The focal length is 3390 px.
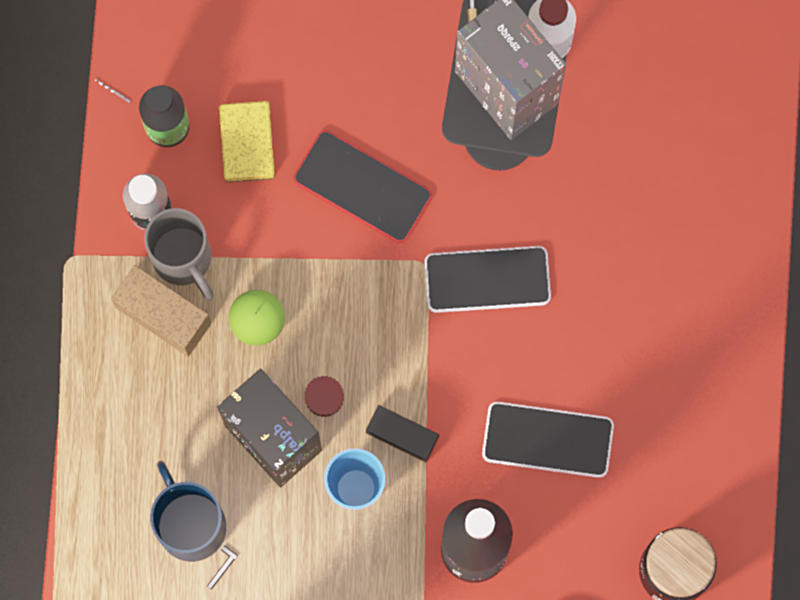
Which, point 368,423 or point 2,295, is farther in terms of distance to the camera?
point 2,295

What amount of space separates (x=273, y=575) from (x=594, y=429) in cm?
40.1

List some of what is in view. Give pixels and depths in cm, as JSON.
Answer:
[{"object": "bottle", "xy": [476, 540], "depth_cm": 359.1}, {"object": "jar", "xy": [677, 565], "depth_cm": 374.4}]

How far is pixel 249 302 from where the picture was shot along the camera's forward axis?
12.600 ft

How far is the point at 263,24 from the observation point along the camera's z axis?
12.970 ft

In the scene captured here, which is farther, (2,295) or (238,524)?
(2,295)

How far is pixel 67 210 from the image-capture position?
4.65m

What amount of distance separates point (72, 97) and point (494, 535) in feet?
4.28

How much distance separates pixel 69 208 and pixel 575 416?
1051 mm

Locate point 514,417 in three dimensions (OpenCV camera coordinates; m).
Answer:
(0.131, 0.134, 3.868)

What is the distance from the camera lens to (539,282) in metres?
3.89

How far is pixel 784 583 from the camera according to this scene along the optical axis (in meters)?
4.56

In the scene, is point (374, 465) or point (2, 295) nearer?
point (374, 465)

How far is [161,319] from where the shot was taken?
12.547 feet

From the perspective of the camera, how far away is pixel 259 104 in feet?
12.84

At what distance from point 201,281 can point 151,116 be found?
0.19m

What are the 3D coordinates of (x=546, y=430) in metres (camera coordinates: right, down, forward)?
(0.167, 0.149, 3.865)

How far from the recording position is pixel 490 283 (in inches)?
153.25
